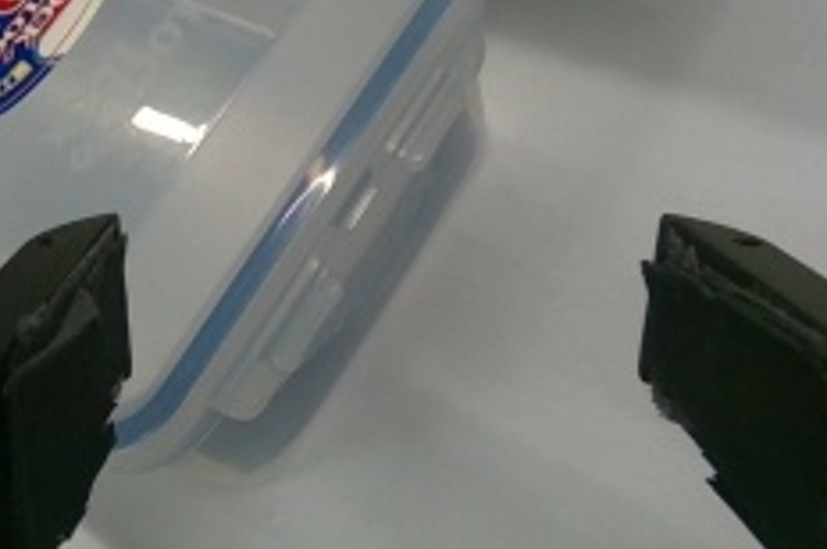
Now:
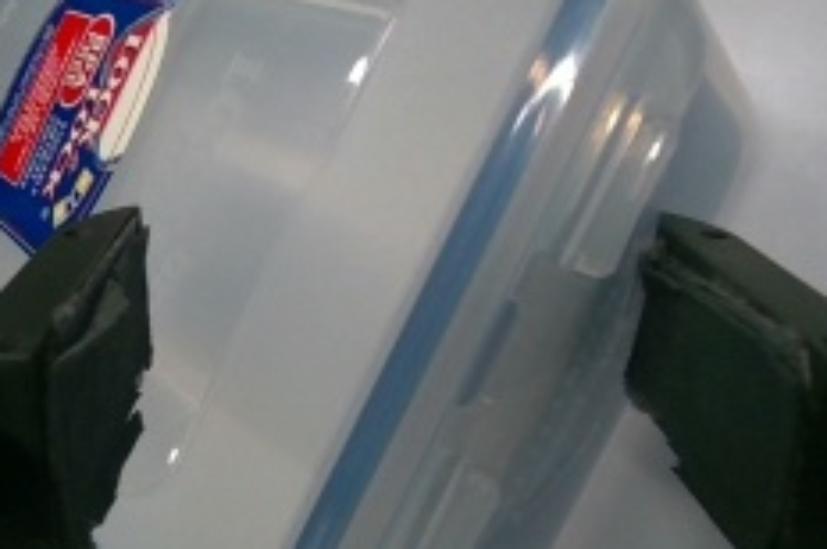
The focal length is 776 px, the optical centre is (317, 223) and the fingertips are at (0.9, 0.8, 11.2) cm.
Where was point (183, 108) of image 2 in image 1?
[120, 35]
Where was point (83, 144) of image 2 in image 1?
[20, 43]
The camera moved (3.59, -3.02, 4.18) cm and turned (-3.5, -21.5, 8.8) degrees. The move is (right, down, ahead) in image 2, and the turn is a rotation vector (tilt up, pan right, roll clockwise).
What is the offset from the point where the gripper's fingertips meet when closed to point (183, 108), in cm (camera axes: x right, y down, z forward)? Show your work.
Match in image 1: (120, 35)
Lens distortion: small
With the camera's turn undone = (120, 35) rotated by (3.5, 21.5, -8.8) degrees = (384, 0)
Parallax in x = 384 - 183 = 201 px
Pixels from centre = 384 - 317 = 67 px
Depth = (focal length * move right - pixels from centre * move ahead) / parallax = (776 * 3.59 - 67 * 4.18) / 201 = (2785.84 - 280.06) / 201 = 2505.78 / 201 = 12.5 cm
Right of the camera = (x - centre x) * depth / focal length = (183 - 317) * 12.5 / 776 = -2.2 cm
Down from the camera = (y - centre y) * depth / focal length = (108 - 223) * 12.5 / 776 = -1.9 cm
From the fingertips = (right, down, depth) - fingertips = (-2.2, -1.9, 12.5) - (0.9, 0.8, 11.2) = (-3.1, -2.7, 1.3) cm
Between the fingers? no
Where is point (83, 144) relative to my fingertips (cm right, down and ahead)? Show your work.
Match in image 1: (20, 43)
Lens distortion: small
With the camera's turn undone = (20, 43) rotated by (3.5, 21.5, -8.8) degrees = (296, 30)
Parallax in x = 296 - 83 = 213 px
Pixels from centre = 296 - 317 = -21 px
Depth = (focal length * move right - pixels from centre * move ahead) / parallax = (776 * 3.59 - (-21) * 4.18) / 213 = (2785.84 - (-87.78)) / 213 = 2873.62 / 213 = 13.5 cm
Right of the camera = (x - centre x) * depth / focal length = (83 - 317) * 13.5 / 776 = -4.1 cm
Down from the camera = (y - centre y) * depth / focal length = (144 - 223) * 13.5 / 776 = -1.4 cm
From the fingertips = (right, down, depth) - fingertips = (-4.1, -1.4, 13.5) - (0.9, 0.8, 11.2) = (-5.0, -2.2, 2.3) cm
Between the fingers? no
